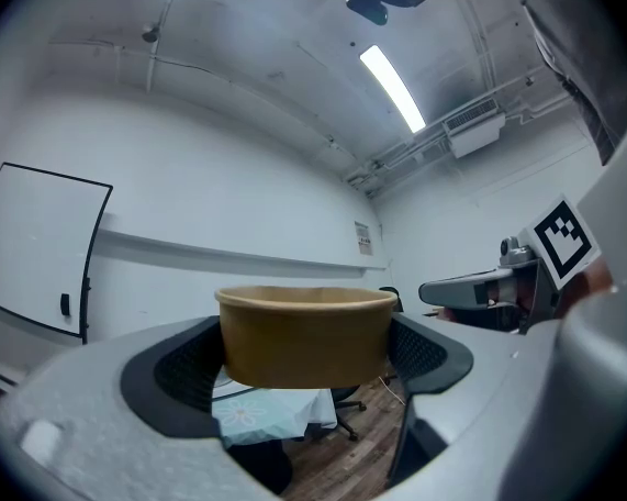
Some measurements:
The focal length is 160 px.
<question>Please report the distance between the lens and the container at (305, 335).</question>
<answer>0.06 meters.</answer>
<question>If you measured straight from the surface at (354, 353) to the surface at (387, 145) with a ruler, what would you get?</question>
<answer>3.13 meters.</answer>
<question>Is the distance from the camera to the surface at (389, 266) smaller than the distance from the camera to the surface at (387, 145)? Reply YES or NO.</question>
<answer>NO.</answer>
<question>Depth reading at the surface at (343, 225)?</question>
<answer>2.43 meters.</answer>
